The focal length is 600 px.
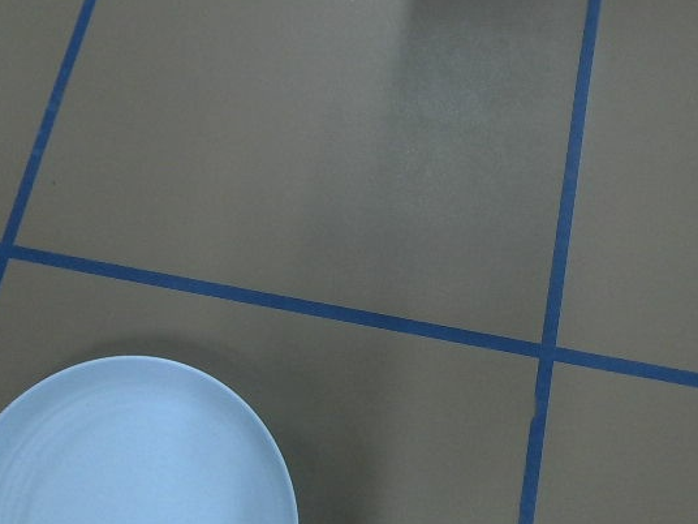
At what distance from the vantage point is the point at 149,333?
17.23 inches

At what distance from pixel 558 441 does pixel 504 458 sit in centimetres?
3.8

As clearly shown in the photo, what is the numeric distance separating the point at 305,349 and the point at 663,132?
0.31m

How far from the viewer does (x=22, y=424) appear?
41.0 centimetres

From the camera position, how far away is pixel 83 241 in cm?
45.4

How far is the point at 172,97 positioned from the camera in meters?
0.47

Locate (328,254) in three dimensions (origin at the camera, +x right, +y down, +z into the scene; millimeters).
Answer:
(-15, -5, 441)

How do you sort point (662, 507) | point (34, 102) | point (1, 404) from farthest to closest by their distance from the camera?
point (34, 102), point (1, 404), point (662, 507)

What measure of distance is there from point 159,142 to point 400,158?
18.6 centimetres

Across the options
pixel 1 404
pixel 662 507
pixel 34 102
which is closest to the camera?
pixel 662 507

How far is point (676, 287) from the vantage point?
0.42 meters

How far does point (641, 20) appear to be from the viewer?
0.47m

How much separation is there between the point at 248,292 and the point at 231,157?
106mm

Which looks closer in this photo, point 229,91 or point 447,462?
point 447,462

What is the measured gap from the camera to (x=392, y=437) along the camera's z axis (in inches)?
16.23

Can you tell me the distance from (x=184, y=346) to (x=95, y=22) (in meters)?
0.28

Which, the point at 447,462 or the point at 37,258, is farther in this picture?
the point at 37,258

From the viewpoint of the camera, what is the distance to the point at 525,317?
42.3cm

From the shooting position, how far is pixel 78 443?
417 millimetres

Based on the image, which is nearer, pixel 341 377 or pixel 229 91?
pixel 341 377

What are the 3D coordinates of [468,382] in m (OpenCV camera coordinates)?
(0.083, 0.083, 0.416)

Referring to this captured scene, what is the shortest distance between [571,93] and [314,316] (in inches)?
10.20

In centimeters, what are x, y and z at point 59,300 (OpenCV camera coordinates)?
(-21.1, 2.8, 44.6)
